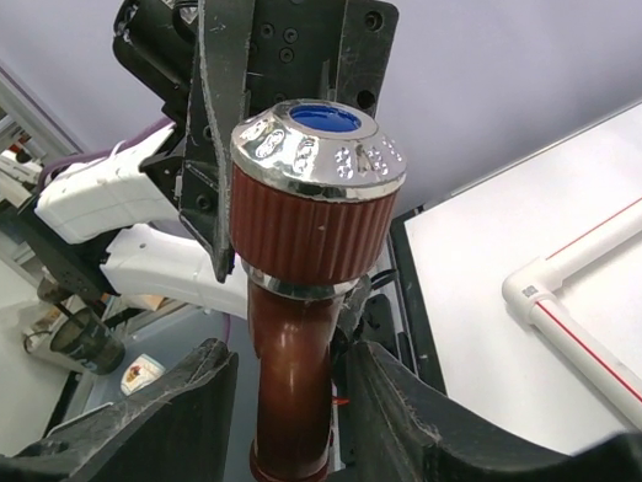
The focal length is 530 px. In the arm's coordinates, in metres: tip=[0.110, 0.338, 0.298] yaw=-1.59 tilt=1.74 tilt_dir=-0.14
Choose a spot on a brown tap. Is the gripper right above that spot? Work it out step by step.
Brown tap: at (320, 167)
Where the gripper would land: below the picture
Error right in the picture ~ 0.039 m
Error up in the picture ~ -0.010 m (measured in the arm's xy plane; from this camera angle, the point appears above the landing spot)
Picture right, in the arm's axes = (cos(yaw), sin(yaw)) = (cos(-1.59), sin(-1.59)) = (-0.019, -1.000)
Picture up, in the arm's axes = (-sin(yaw), cos(yaw)) = (1.000, -0.019)
Move = error right * picture right + error up * picture up = 0.039 * (-0.019, -1.000) + (-0.010) * (1.000, -0.019) = (-0.011, -0.039) m
Target = tip + move = (0.110, 0.338) + (-0.011, -0.039) = (0.099, 0.299) m
Distance to move = sqrt((-0.011)**2 + (-0.039)**2) = 0.041 m
Lined up (within 0.02 m)? 0.041 >= 0.02, so no
